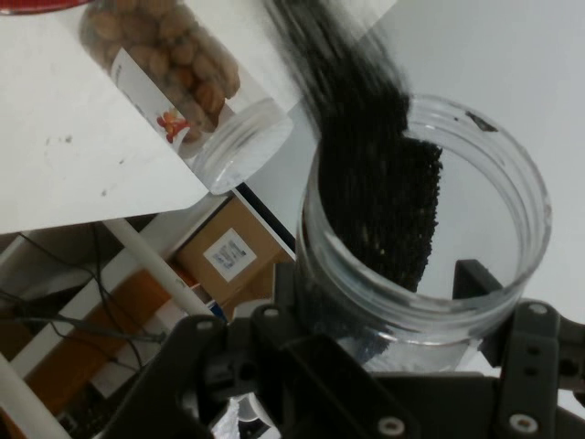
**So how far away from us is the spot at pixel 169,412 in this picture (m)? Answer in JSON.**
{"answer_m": 0.103}

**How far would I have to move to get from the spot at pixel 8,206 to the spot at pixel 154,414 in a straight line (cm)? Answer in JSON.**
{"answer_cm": 37.7}

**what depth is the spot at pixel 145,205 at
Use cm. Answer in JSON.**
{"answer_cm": 65.4}

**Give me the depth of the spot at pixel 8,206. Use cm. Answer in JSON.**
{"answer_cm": 42.4}

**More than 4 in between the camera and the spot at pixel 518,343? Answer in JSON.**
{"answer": true}

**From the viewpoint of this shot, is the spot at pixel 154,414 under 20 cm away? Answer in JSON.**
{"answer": true}

